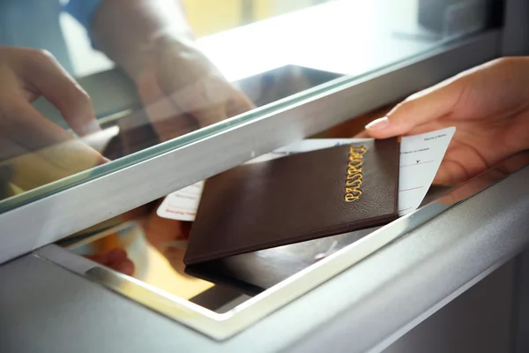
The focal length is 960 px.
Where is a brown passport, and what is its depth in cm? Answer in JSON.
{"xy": [295, 199], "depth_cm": 59.3}
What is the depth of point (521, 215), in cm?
57.4
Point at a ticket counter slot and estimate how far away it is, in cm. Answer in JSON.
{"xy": [269, 287], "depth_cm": 54.6}
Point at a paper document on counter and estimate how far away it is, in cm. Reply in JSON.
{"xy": [411, 172], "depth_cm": 59.4}
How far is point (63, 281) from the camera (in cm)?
53.4
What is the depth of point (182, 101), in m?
0.622
